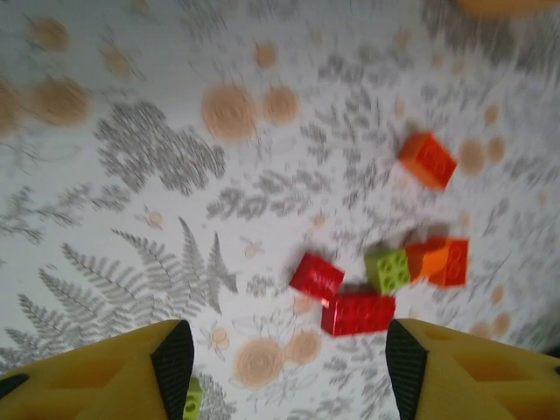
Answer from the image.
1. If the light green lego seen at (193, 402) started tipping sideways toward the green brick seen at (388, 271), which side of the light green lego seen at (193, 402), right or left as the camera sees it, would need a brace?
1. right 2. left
1
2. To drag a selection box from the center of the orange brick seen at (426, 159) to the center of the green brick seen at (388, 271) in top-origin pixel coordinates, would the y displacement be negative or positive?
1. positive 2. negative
1
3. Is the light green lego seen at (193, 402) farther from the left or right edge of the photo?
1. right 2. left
1
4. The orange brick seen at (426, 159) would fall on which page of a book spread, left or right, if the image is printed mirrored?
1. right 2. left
2
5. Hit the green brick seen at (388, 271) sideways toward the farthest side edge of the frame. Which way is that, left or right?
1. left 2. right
1
